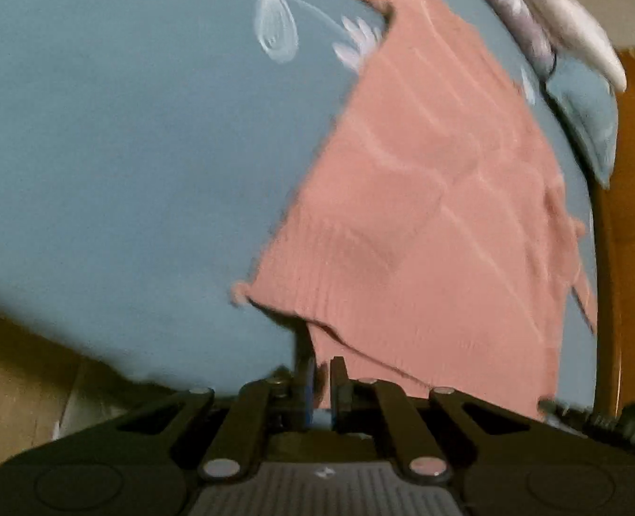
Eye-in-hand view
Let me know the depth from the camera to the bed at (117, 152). It's roughly 12.3 centimeters from the lens.
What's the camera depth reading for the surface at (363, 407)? Somewhere near 9.7 centimeters.
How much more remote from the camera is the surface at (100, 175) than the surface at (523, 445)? The surface at (100, 175) is 5.9 centimeters farther back.
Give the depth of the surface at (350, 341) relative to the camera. Close to 16.9 centimeters.
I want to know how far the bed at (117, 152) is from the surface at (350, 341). 13.9 centimeters or so.
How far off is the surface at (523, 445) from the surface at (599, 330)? 97.2 centimeters or so.
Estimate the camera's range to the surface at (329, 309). The depth is 16.7 centimeters.
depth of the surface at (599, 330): Its depth is about 70.1 centimeters.
